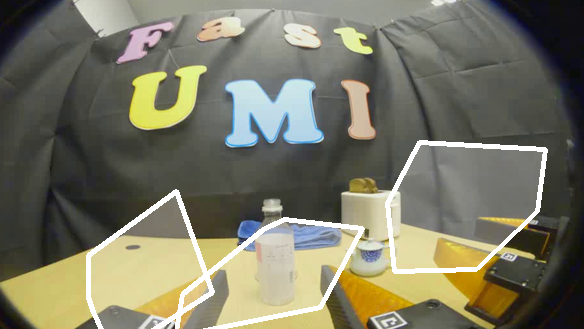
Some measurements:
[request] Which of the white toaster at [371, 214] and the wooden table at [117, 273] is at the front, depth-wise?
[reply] wooden table
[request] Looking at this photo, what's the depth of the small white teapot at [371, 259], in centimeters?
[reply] 37.0
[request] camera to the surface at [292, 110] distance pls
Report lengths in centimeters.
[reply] 78.8
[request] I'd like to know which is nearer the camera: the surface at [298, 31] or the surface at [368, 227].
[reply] surface at [368, 227]
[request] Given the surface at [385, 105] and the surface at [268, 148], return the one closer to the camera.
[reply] surface at [268, 148]
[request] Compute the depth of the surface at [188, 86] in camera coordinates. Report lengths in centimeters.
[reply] 72.6
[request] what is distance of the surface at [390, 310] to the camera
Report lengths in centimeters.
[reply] 7.3
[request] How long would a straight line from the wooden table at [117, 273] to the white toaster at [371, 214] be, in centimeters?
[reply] 77.8
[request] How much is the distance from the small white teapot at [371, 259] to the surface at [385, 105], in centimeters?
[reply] 81.0
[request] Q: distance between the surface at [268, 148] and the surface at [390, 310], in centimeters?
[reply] 71.2
